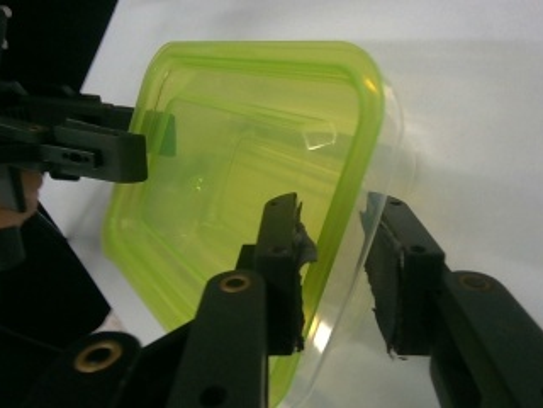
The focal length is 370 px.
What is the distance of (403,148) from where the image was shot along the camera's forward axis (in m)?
0.143

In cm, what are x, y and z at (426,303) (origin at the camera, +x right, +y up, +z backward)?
(3.0, -1.9, -6.8)

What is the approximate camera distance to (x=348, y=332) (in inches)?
5.73

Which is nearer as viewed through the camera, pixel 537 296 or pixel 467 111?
pixel 537 296

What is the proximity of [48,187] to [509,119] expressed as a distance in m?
0.491

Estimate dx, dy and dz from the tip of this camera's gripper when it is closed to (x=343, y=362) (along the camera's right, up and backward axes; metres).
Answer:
(0.011, -0.056, -0.033)

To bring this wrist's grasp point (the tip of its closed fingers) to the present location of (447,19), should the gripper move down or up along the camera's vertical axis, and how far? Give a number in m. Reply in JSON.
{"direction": "up", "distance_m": 0.083}

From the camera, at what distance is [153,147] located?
8.12 inches

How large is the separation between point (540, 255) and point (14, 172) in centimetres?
21.5

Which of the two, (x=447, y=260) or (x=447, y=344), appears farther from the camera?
(x=447, y=260)

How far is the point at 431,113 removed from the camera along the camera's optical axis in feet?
0.463

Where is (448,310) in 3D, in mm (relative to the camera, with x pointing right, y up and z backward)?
(30, -18, -60)

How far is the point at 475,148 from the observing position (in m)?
0.126

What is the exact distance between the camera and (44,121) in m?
0.215

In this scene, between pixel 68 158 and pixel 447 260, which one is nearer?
pixel 447 260

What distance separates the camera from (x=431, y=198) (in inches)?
5.25

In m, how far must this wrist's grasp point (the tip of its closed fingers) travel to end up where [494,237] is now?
0.055

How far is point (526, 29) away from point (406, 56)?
46mm

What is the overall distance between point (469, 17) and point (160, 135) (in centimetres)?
15.5

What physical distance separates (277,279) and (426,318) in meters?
0.030

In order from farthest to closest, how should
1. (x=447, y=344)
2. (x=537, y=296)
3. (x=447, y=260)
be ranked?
(x=447, y=260), (x=537, y=296), (x=447, y=344)

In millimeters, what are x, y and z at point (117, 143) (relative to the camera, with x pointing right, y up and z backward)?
(-67, 27, -168)

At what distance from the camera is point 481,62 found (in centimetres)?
13.2

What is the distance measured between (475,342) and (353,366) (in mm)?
100

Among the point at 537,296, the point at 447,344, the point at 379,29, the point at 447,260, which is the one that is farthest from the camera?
the point at 379,29

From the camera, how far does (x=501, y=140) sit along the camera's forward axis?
0.395 ft

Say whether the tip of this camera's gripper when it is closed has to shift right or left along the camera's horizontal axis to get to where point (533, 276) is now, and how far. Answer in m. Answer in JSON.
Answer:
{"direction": "right", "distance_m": 0.061}
